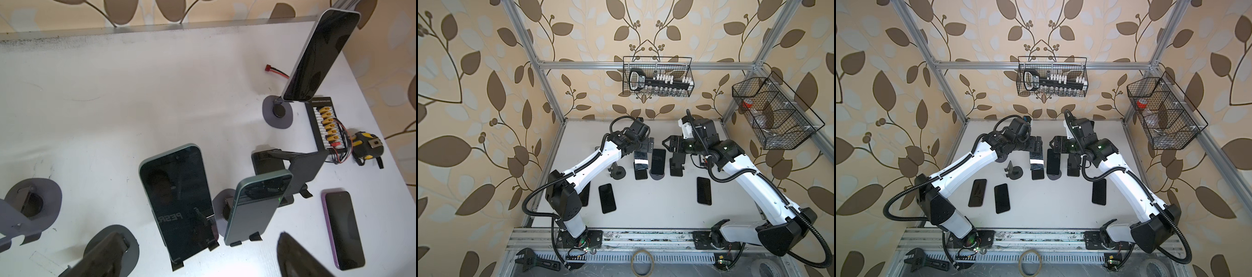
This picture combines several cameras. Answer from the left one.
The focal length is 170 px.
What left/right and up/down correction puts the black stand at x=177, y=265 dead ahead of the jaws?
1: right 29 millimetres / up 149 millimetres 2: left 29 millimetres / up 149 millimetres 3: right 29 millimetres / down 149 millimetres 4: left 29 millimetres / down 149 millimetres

4

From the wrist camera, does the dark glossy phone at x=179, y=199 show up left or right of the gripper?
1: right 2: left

2

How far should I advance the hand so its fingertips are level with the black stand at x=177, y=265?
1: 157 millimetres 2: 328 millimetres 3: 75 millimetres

3

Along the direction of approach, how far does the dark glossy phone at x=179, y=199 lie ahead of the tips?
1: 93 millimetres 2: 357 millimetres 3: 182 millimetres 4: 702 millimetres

1

